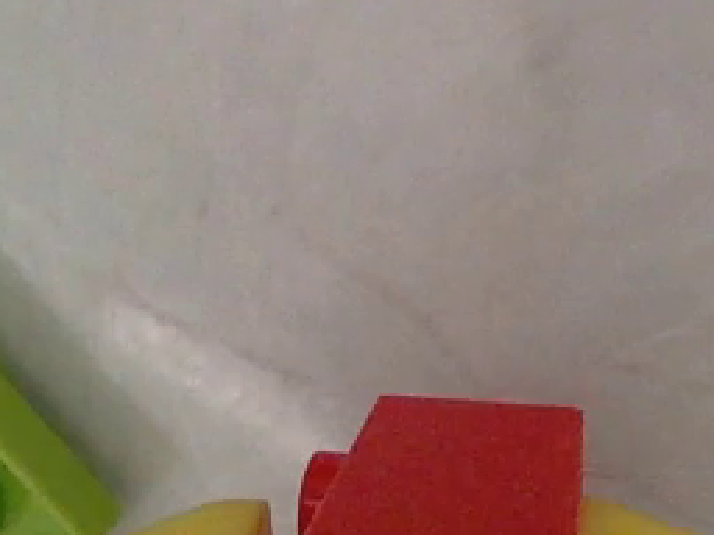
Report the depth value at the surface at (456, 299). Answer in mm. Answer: Roughly 125mm
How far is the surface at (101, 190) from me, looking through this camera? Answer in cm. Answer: Roughly 13.3cm
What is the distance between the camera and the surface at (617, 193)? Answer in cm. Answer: Roughly 11.9cm
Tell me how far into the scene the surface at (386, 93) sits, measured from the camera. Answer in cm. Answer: Roughly 12.3cm
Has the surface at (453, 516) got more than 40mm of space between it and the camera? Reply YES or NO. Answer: YES
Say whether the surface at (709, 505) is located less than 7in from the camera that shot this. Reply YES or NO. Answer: YES
